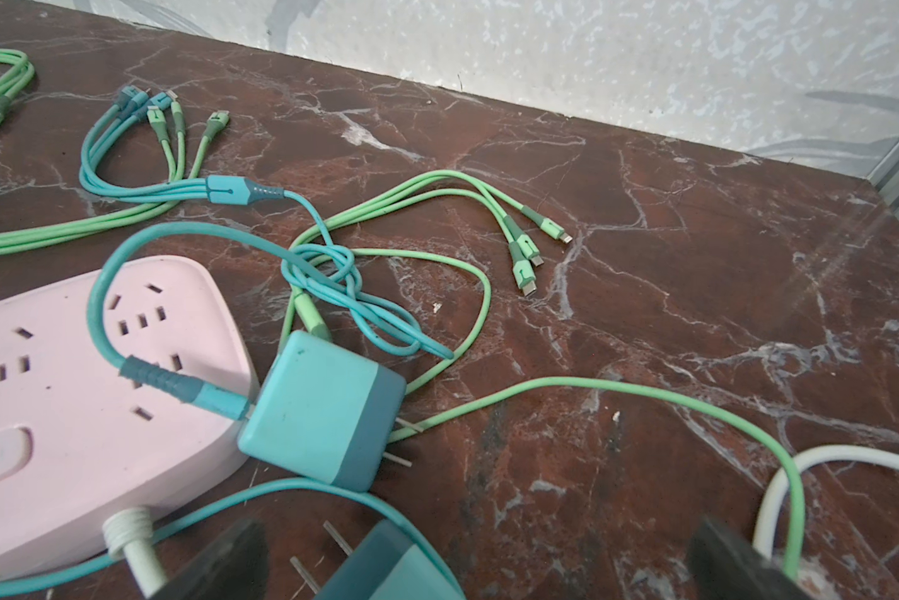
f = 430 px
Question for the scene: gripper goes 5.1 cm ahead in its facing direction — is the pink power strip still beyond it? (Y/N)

N

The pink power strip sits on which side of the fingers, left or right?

left

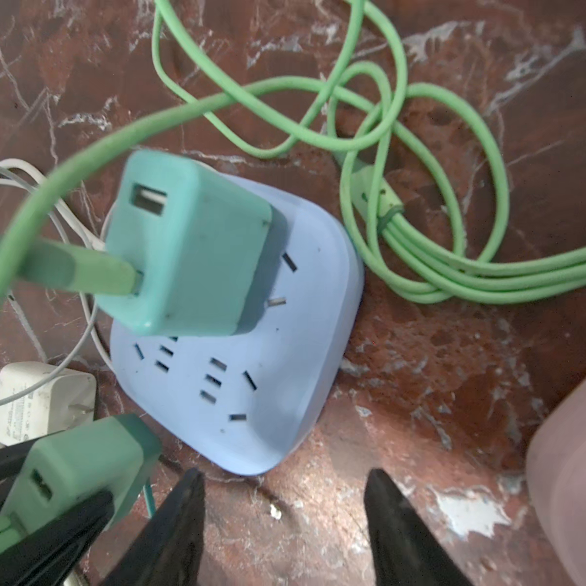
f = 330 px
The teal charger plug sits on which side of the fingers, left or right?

left

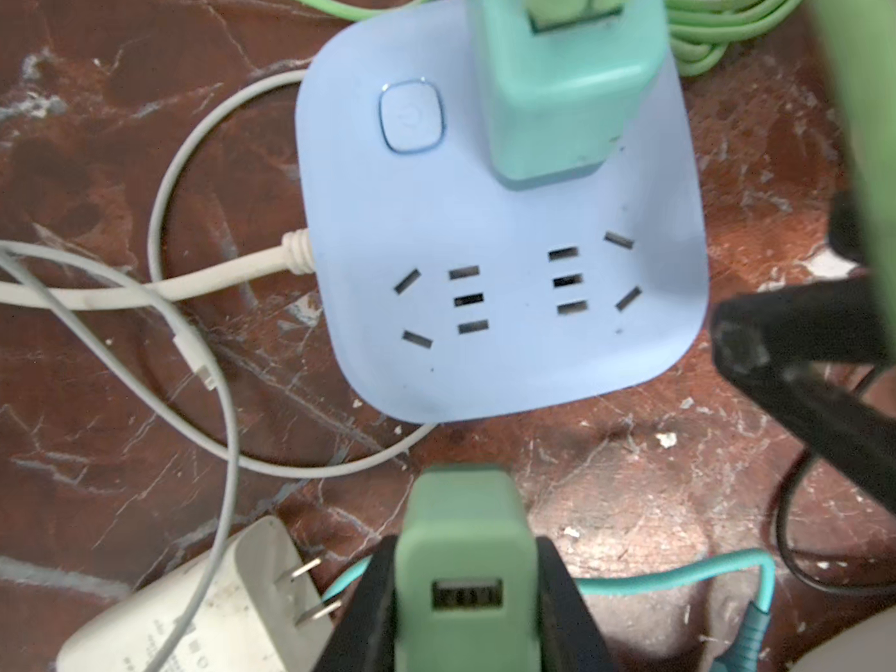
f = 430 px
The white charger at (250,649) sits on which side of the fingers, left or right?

left

